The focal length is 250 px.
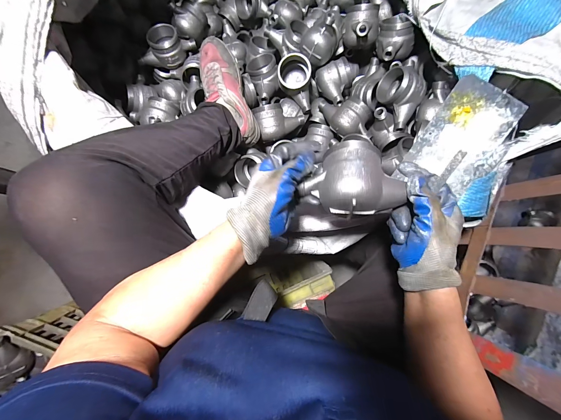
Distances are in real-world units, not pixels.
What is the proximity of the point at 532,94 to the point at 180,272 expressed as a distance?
74.7 centimetres

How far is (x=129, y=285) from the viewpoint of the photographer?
0.889 ft

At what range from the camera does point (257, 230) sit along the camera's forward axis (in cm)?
28.5

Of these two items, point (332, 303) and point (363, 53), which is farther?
point (363, 53)

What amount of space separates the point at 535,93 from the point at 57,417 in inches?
33.12

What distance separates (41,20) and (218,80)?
265 millimetres

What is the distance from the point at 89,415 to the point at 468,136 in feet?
1.902

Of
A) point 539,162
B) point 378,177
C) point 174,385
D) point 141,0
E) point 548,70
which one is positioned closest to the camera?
point 174,385

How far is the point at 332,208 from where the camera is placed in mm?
318

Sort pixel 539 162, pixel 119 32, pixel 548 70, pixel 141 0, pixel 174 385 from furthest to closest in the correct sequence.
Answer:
pixel 539 162 > pixel 141 0 > pixel 119 32 > pixel 548 70 > pixel 174 385

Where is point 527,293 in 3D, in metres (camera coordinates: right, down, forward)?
(0.410, 0.138, 0.418)

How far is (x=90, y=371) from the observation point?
7.35 inches

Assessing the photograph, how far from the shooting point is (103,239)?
27.0cm

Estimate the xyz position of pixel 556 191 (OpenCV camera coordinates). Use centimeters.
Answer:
(50.2, -3.3, 46.0)

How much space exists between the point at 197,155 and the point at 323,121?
15.73 inches

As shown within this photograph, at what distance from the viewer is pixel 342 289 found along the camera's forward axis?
46.6 cm

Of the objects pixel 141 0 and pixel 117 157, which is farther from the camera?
pixel 141 0

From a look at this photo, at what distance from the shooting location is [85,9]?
0.496 meters

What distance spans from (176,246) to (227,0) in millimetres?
820

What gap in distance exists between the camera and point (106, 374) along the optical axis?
7.49 inches

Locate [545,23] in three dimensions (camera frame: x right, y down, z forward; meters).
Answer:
(0.465, -0.327, 0.443)

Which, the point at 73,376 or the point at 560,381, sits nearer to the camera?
the point at 73,376

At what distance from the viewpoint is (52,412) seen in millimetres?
156
